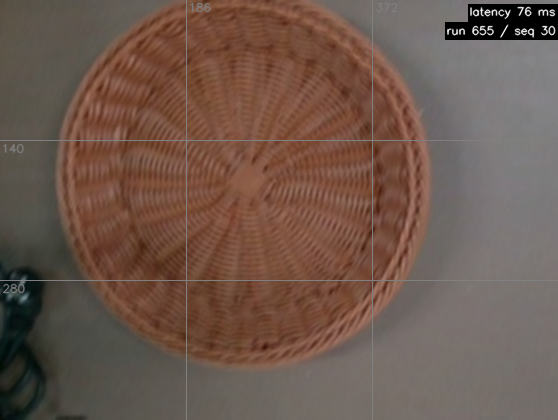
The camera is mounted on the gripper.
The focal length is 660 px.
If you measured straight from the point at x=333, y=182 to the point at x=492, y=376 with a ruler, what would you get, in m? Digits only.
0.222
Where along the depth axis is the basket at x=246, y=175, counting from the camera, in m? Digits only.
0.555
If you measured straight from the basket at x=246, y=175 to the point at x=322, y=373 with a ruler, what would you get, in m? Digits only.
0.188
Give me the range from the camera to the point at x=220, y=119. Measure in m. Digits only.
0.553
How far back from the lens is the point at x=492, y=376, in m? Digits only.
0.560
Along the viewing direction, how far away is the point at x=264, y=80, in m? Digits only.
0.543
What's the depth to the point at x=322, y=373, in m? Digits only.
0.581
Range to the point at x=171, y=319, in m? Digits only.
0.552
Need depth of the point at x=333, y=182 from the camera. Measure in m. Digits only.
0.545
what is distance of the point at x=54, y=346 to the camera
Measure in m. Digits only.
0.612
